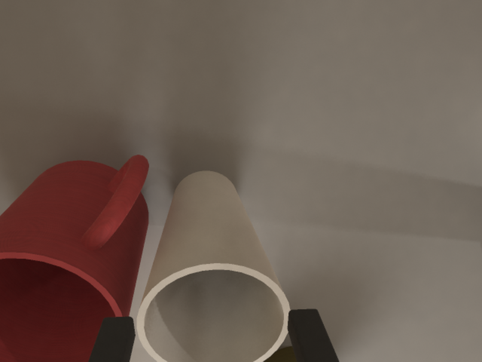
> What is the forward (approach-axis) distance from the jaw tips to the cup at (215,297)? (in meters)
0.08 m
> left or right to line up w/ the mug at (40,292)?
Left
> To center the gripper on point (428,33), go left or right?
Right
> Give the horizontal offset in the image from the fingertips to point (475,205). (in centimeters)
Right: 20 cm
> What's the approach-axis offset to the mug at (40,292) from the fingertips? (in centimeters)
11 cm
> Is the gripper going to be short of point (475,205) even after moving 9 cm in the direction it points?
Yes
